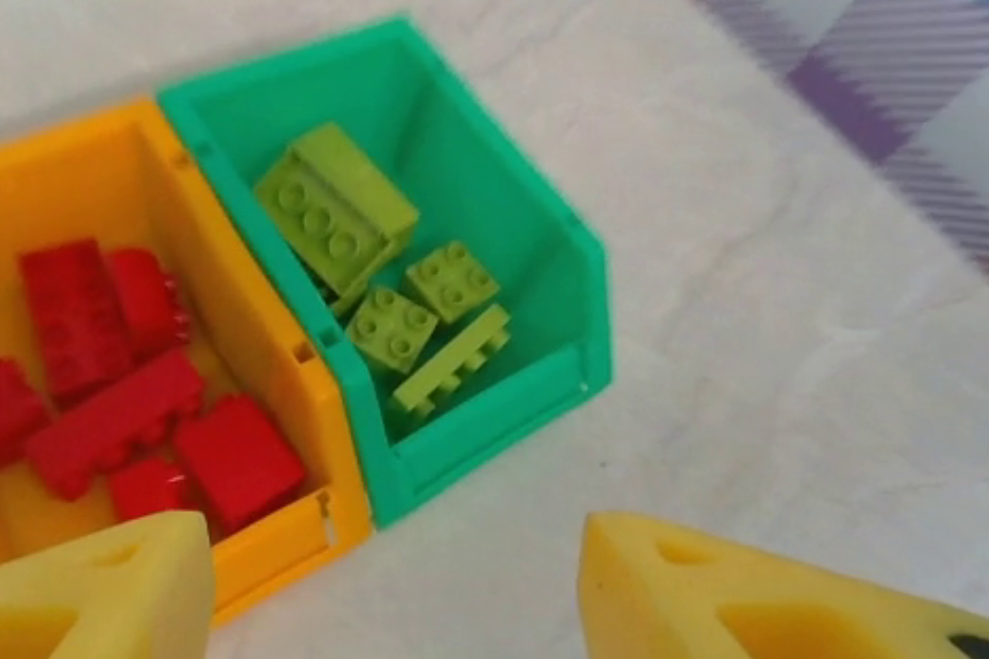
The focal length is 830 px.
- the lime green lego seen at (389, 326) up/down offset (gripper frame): Down by 4 inches
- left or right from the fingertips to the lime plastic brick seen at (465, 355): Right
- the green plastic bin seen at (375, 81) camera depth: 15 inches
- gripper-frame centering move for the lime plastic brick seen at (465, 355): Right by 1 inch, then down by 5 inches
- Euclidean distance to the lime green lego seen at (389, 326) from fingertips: 10 inches
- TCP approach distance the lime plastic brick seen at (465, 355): 8 inches
